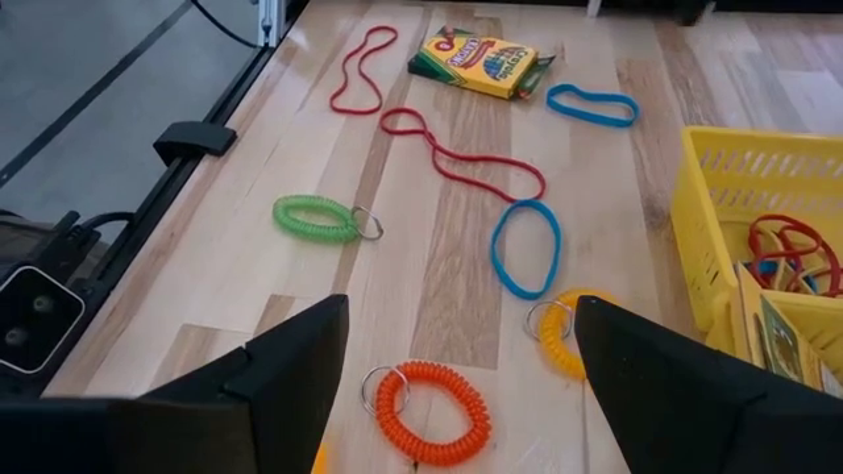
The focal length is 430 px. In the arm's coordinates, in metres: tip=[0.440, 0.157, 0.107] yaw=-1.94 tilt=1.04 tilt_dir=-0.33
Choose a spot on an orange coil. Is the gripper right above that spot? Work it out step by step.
Orange coil: at (431, 453)
Spot straight below the gripper: (456, 435)
Error right in the image ≈ -0.011 m
Error up in the image ≈ -0.007 m
Image right, in the arm's axes = (cos(yaw), sin(yaw)) = (cos(-1.94), sin(-1.94)) = (-0.361, -0.933)
Image up, in the arm's axes = (-sin(yaw), cos(yaw)) = (0.933, -0.361)
Move = error right * image right + error up * image up = -0.011 * (-0.361, -0.933) + (-0.007) * (0.933, -0.361) = (-0.003, 0.013) m
Target = tip + move = (0.440, 0.157) + (-0.003, 0.013) = (0.437, 0.170) m
Length of the move = sqrt((-0.003)^2 + 0.013^2) = 0.013 m
Lined up (within 0.02 m)? 0.013 < 0.02, so yes
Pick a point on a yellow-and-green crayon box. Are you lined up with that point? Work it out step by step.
Yellow-and-green crayon box: at (488, 65)
Spot straight below the gripper: (456, 435)
Error right in the image ≈ 0.039 m
Error up in the image ≈ 0.292 m
Image right, in the arm's axes = (cos(yaw), sin(yaw)) = (cos(-1.94), sin(-1.94)) = (-0.361, -0.933)
Image up, in the arm's axes = (-sin(yaw), cos(yaw)) = (0.933, -0.361)
Move = error right * image right + error up * image up = 0.039 * (-0.361, -0.933) + 0.292 * (0.933, -0.361) = (0.258, -0.142) m
Target = tip + move = (0.440, 0.157) + (0.258, -0.142) = (0.698, 0.015) m
Length of the move = sqrt(0.258^2 + (-0.142)^2) = 0.294 m
Lined up (within 0.02 m)? 0.294 >= 0.02, so no
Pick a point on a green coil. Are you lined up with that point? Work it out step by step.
Green coil: at (332, 235)
Spot straight below the gripper: (456, 435)
Error right in the image ≈ -0.073 m
Error up in the image ≈ 0.119 m
Image right, in the arm's axes = (cos(yaw), sin(yaw)) = (cos(-1.94), sin(-1.94)) = (-0.361, -0.933)
Image up, in the arm's axes = (-sin(yaw), cos(yaw)) = (0.933, -0.361)
Move = error right * image right + error up * image up = -0.073 * (-0.361, -0.933) + 0.119 * (0.933, -0.361) = (0.137, 0.025) m
Target = tip + move = (0.440, 0.157) + (0.137, 0.025) = (0.577, 0.182) m
Length of the move = sqrt(0.137^2 + 0.025^2) = 0.139 m
Lined up (within 0.02 m)? 0.139 >= 0.02, so no
